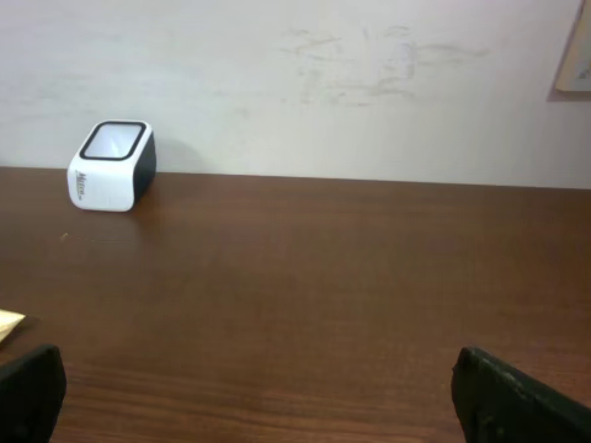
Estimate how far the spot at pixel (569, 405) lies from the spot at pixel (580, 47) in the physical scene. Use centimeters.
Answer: about 60.4 cm
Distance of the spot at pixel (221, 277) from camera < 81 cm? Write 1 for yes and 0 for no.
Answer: 1
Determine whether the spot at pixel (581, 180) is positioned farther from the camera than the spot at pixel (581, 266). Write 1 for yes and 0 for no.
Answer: 1
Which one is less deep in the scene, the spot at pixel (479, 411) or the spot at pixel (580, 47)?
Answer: the spot at pixel (479, 411)
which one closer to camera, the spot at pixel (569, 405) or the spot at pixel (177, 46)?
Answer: the spot at pixel (569, 405)
